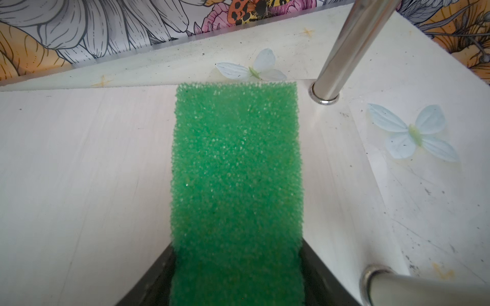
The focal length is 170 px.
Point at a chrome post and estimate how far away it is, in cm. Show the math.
Position in the image: (342, 53)
Edge pixels: (337, 37), (364, 54)
Size in the image = sqrt((364 - 337)**2 + (54 - 37)**2) = 32 px
Real size ~ 2.4 cm
Distance = focal length * real size / size in the image = 170 * 2.4 / 32 = 12.8 cm
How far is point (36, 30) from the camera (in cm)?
28.0
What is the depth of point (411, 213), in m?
0.191
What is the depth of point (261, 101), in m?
0.094
